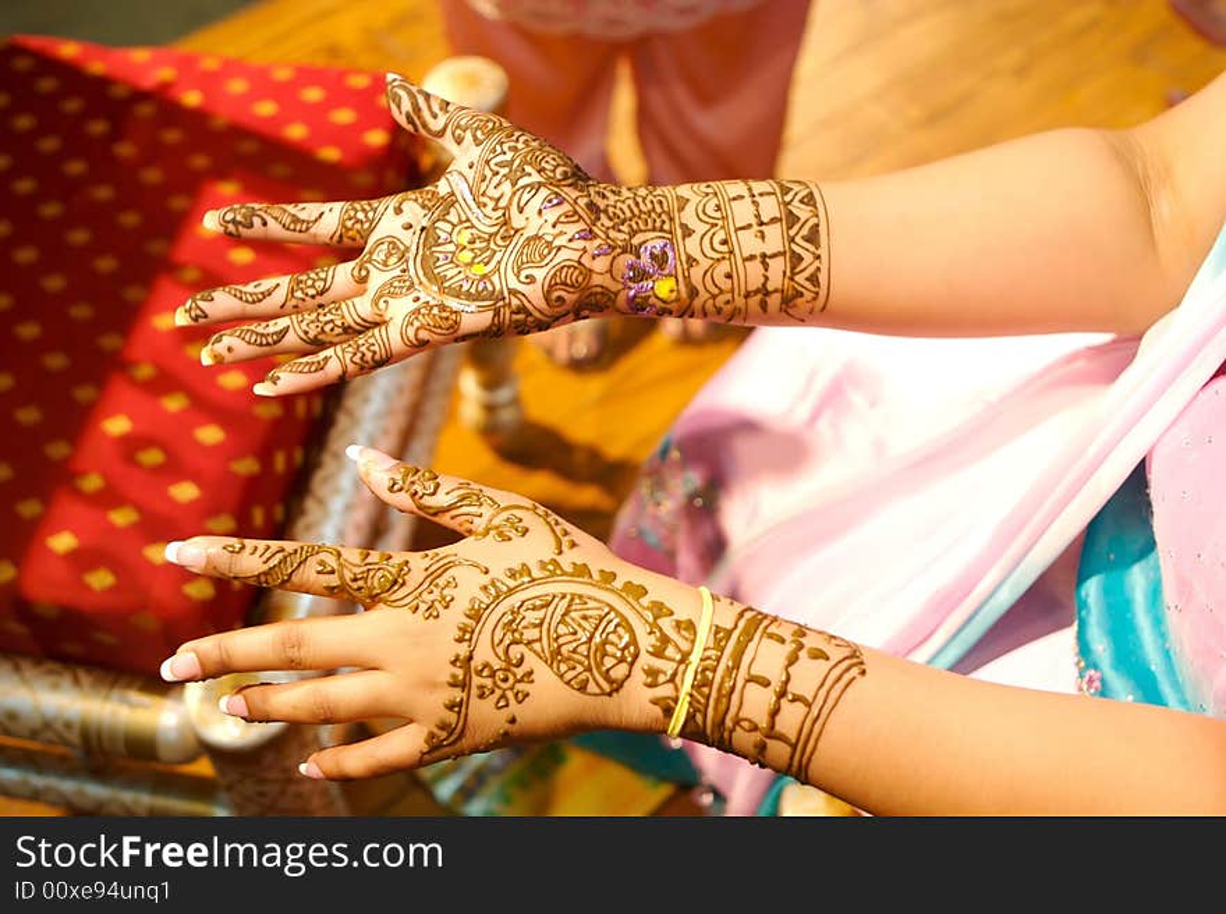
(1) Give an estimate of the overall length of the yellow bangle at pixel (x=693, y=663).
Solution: roughly 58 millimetres
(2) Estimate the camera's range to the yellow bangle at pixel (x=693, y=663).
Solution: roughly 666 millimetres
